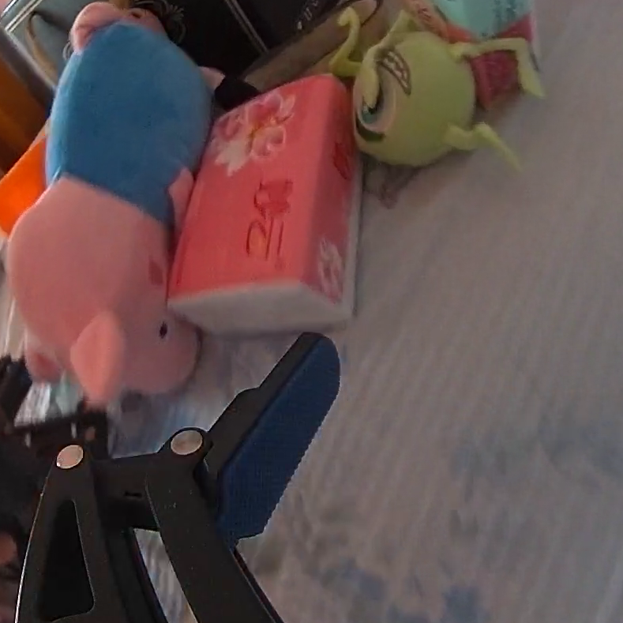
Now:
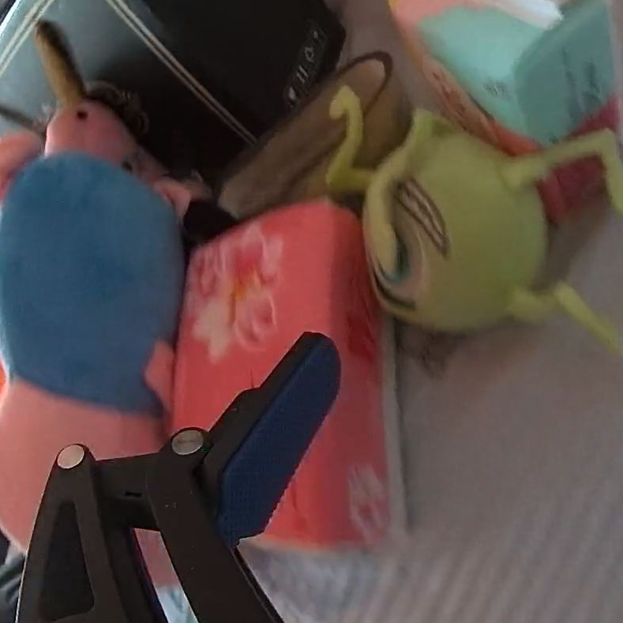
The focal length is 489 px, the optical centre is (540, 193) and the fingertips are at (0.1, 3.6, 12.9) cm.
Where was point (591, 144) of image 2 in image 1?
[510, 44]
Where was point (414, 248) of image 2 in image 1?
[389, 91]
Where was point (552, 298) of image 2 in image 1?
[476, 131]
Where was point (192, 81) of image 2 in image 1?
[232, 0]
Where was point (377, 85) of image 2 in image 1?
[369, 12]
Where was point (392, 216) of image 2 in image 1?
[376, 73]
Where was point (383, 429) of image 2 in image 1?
[347, 228]
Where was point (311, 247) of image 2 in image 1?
[315, 102]
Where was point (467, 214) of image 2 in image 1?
[425, 70]
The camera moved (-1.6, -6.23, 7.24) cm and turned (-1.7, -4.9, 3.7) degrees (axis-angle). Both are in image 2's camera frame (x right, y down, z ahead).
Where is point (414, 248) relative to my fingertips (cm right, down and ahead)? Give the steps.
Same point in image 1: (389, 91)
Lens distortion: small
With the camera's turn undone = (389, 91) rotated by (1.7, 4.9, -3.7) degrees = (426, 87)
Shift in y = 87 - 248 = -161 px
Pixels from centre = 87 - 193 = -106 px
Depth = (focal length × move down - pixels from centre × move ahead) / shift = (489 × (-6.23) - (-106) × 7.24) / (-161) = (-3046.47 - (-767.44)) / (-161) = -2279.03 / (-161) = 14.2 cm
Right of the camera = (x - centre x) × depth / focal length = (414 - 540) × 14.2 / 489 = -3.7 cm
Down from the camera = (y - centre y) × depth / focal length = (248 - 193) × 14.2 / 489 = 1.6 cm
Offset = (right, down, depth) - fingertips = (-3.7, 1.6, 14.2) - (0.1, 3.6, 12.9) = (-3.8, -2.0, 1.3) cm
Would closing now pinch that exact spot? no
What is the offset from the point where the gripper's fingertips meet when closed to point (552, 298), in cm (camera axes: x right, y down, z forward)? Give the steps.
Same point in image 1: (476, 131)
Lens distortion: small
With the camera's turn undone = (476, 131) rotated by (1.7, 4.9, -3.7) degrees = (514, 120)
Shift in y = 120 - 298 = -178 px
Pixels from centre = 120 - 193 = -73 px
Depth = (focal length × move down - pixels from centre × move ahead) / shift = (489 × (-6.23) - (-73) × 7.24) / (-178) = (-3046.47 - (-528.52)) / (-178) = -2517.95 / (-178) = 14.1 cm
Right of the camera = (x - centre x) × depth / focal length = (552 - 540) × 14.1 / 489 = 0.3 cm
Down from the camera = (y - centre y) × depth / focal length = (298 - 193) × 14.1 / 489 = 3.0 cm
Offset = (right, down, depth) - fingertips = (0.3, 3.0, 14.1) - (0.1, 3.6, 12.9) = (0.2, -0.6, 1.2) cm
Would closing now pinch that exact spot? maybe
